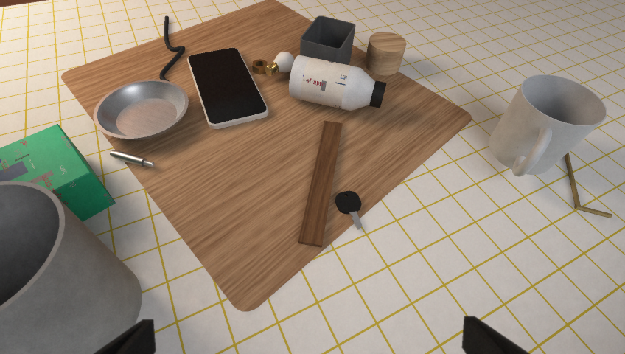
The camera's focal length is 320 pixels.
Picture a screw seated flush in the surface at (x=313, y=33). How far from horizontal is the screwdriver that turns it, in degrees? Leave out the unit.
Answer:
0
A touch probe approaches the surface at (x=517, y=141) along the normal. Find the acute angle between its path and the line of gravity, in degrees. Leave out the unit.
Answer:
87
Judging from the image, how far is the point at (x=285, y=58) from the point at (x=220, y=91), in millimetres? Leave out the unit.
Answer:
95
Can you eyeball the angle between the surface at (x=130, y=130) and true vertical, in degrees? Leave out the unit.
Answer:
90
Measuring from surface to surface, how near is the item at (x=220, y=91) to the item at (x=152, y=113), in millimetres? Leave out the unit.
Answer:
16
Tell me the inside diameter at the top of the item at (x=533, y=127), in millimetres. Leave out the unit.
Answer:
75
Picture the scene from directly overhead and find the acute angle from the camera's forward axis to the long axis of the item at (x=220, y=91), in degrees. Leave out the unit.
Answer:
26
